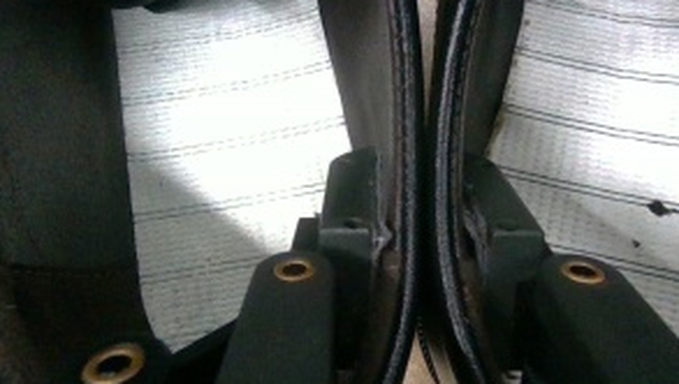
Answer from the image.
hey which is further back, pixel (228, 102) or pixel (534, 49)
Pixel (228, 102), by depth.
How far into the scene is pixel (267, 209), counting from the camera? No need to be exact.
It's roughly 15 centimeters from the lens.
Estimate the distance that separates pixel (566, 72) and pixel (142, 109). No need to be exact.
Looks like 13 centimeters.
Checking: how far is pixel (566, 72) from my camera right now? No need to be exact.
The camera is 13 centimeters from pixel (566, 72).
